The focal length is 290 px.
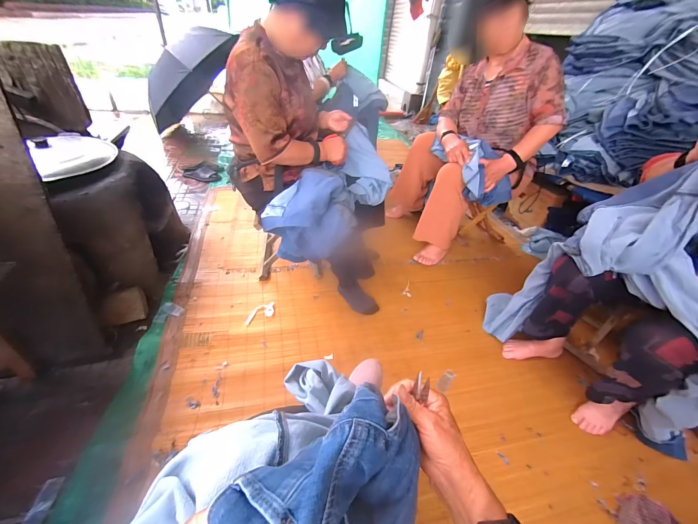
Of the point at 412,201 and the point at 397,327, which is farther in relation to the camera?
the point at 412,201

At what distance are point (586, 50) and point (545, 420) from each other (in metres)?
1.610

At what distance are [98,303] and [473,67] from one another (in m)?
1.696

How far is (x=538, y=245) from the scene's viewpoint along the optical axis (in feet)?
5.057

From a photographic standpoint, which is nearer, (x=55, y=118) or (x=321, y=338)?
(x=321, y=338)

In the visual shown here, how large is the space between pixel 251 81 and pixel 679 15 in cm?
160.4

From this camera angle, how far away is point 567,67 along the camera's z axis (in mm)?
1425

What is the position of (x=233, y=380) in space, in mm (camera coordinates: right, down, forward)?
(-361, 371, 920)

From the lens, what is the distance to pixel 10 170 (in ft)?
2.169

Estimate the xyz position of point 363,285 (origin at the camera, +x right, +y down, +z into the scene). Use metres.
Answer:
(0.062, 0.098, 1.223)

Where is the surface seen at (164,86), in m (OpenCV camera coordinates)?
(-1.218, -1.161, 1.945)

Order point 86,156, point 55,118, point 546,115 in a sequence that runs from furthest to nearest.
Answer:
point 55,118 → point 546,115 → point 86,156

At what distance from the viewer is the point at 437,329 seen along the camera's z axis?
113.5 cm

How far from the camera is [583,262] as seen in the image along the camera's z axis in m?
0.771

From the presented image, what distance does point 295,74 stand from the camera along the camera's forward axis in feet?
3.106

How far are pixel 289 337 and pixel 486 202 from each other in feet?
3.141

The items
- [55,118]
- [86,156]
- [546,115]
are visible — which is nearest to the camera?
[86,156]

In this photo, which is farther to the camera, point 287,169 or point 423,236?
point 423,236

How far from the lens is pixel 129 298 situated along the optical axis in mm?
1014

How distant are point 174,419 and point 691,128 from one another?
1.951 metres

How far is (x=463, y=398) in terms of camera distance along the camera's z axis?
3.135ft

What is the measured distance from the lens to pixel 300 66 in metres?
0.964

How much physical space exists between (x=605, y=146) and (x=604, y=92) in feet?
1.413
